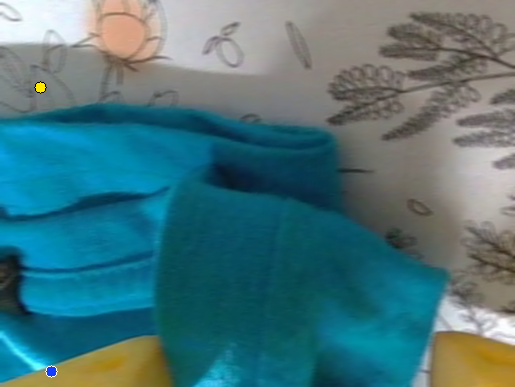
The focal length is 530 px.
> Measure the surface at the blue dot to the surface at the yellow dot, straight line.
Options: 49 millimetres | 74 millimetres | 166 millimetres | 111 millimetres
74 millimetres
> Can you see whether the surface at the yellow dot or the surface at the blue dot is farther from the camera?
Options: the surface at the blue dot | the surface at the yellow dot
the surface at the yellow dot
